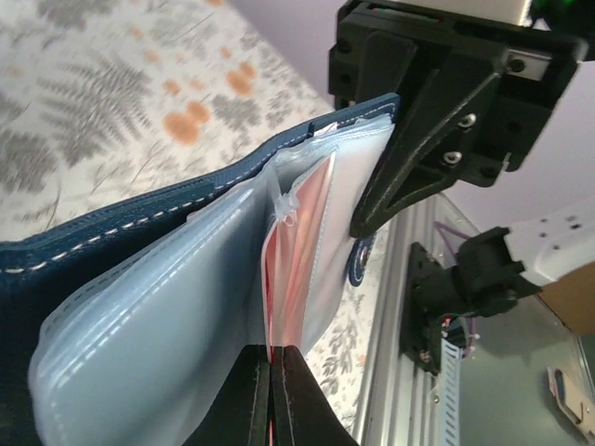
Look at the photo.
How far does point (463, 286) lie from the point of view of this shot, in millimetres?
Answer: Estimated at 520 mm.
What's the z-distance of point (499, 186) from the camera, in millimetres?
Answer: 787 mm from the camera.
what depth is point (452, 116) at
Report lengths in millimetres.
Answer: Estimated at 154 mm.
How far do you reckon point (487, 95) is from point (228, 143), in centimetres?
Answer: approx 34.4 cm
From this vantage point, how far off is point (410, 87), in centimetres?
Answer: That's 17.7 cm.
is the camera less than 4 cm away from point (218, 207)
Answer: No.
